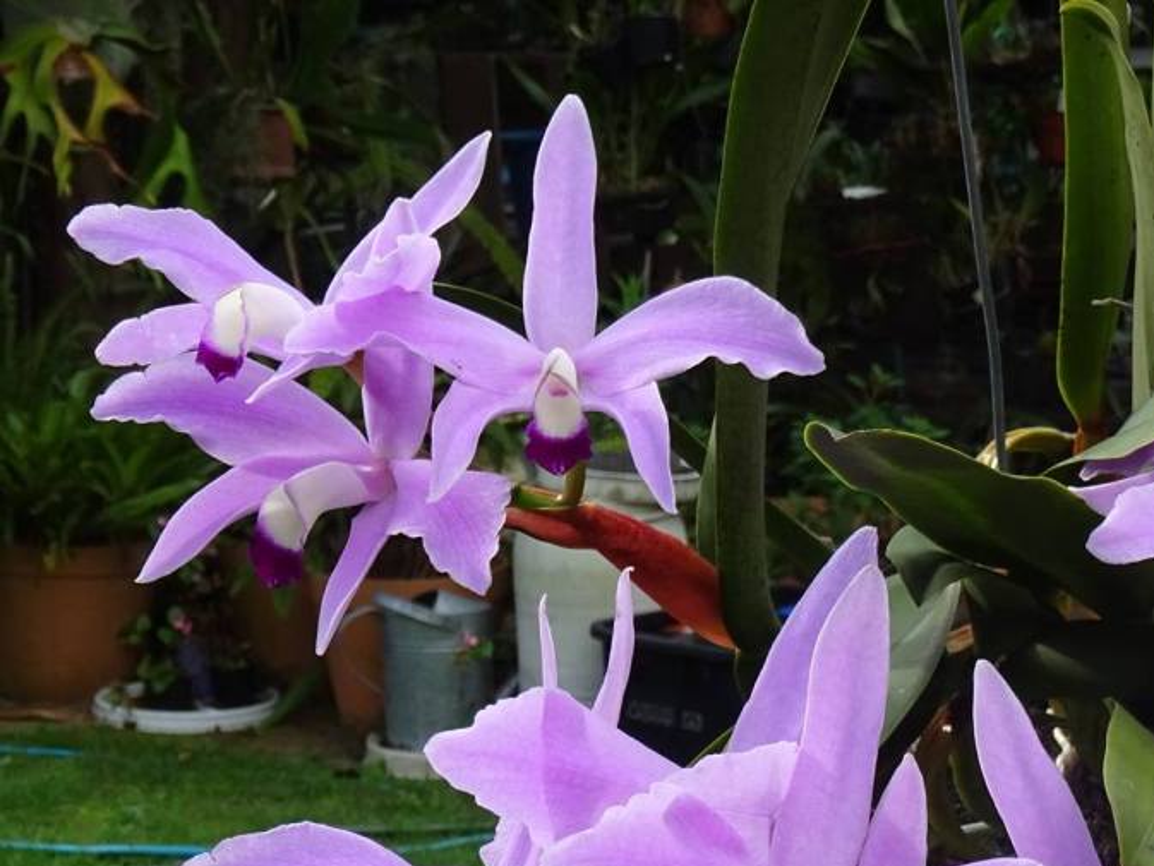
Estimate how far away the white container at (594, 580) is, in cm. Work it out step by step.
Edges: (638, 475), (518, 685)
Actual size ≈ 28.8 cm
Size in pixels = √((638 − 518)² + (685 − 475)²) = 242 px
Focal length ≈ 5660 px
Depth = focal length × actual size ÷ size in pixels = 5660 × 28.8 ÷ 242 = 673.6 cm
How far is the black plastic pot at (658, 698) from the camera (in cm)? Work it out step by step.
Edges: (643, 613), (690, 763)
Actual size ≈ 17.9 cm
Size in pixels = √((690 − 643)² + (763 − 613)²) = 157 px
Depth = focal length × actual size ÷ size in pixels = 5660 × 17.9 ÷ 157 = 645.3 cm
